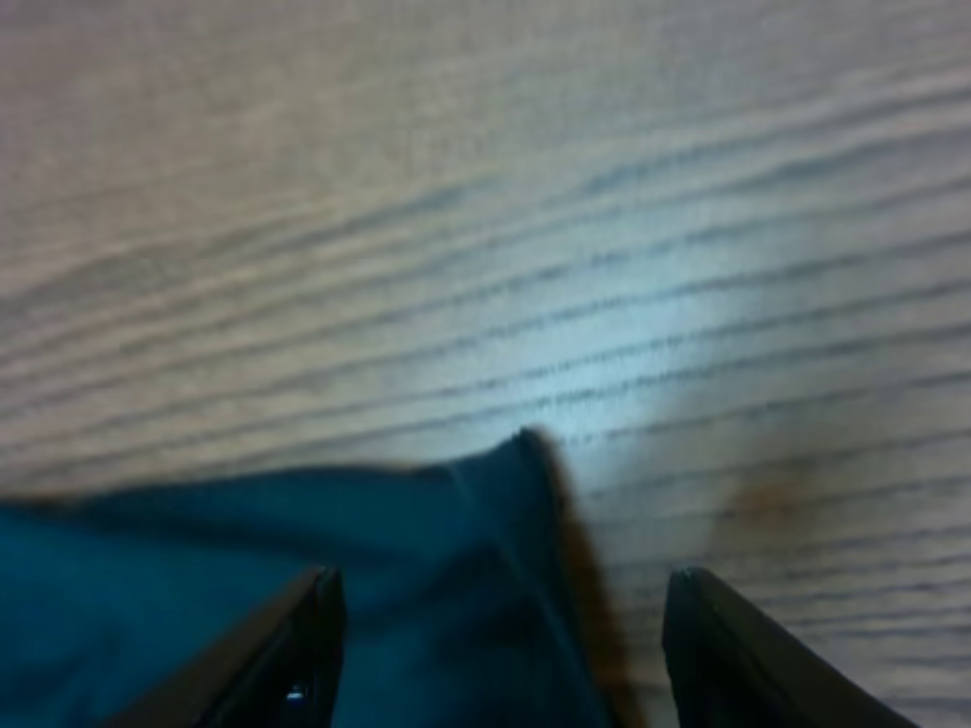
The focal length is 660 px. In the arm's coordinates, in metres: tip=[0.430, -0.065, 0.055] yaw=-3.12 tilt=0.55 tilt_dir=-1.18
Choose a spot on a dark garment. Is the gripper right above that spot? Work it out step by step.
Dark garment: pixel (37, 607)
Going straight down, the gripper lands at: (557, 530)
Error right in the picture: about -0.151 m
Error up in the picture: about -0.031 m
Picture right, in the arm's axes = (cos(yaw), sin(yaw)) = (cos(-3.12), sin(-3.12)) = (-1.000, -0.022)
Picture up, in the arm's axes = (-sin(yaw), cos(yaw)) = (0.022, -1.000)
Move = error right * picture right + error up * picture up = -0.151 * (-1.000, -0.022) + (-0.031) * (0.022, -1.000) = (0.150, 0.034) m
Target = tip + move = (0.430, -0.065) + (0.150, 0.034) = (0.580, -0.031) m
Distance to move = sqrt(0.150^2 + 0.034^2) = 0.154 m
Lined up (within 0.02 m)? 0.154 >= 0.02, so no
